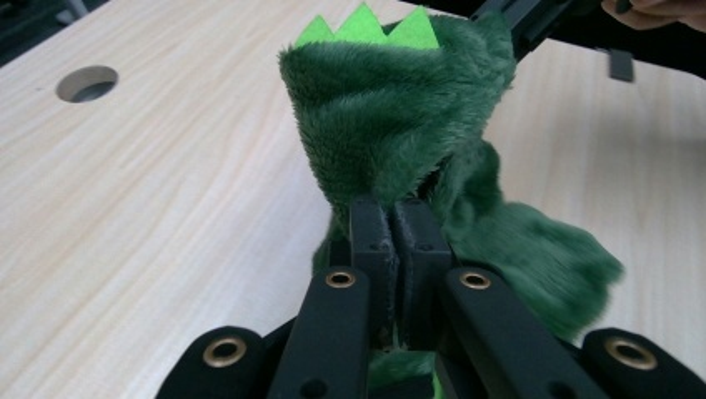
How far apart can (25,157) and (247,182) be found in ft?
0.560

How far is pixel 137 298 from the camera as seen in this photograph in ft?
0.692

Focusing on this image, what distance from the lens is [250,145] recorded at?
10.95 inches

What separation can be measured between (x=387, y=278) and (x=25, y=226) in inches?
10.77

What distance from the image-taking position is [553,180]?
0.267 m

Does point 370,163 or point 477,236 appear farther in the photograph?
point 477,236

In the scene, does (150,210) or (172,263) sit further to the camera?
(150,210)

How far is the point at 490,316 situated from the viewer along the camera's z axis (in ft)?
0.197

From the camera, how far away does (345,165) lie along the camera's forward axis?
11.2 cm

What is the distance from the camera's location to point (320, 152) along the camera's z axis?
0.113m

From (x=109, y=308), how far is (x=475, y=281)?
21.9 centimetres

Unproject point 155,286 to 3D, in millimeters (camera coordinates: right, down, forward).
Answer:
(-118, 52, 215)

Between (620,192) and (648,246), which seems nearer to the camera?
(648,246)

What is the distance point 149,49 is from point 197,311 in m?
0.271

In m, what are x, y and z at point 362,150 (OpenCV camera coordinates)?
(0.003, -0.015, 0.108)

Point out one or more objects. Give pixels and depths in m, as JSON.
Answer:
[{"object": "plush fabric", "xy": [392, 107], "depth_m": 0.116}]

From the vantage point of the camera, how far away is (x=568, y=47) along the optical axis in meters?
0.359

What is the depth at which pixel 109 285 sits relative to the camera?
0.704 ft
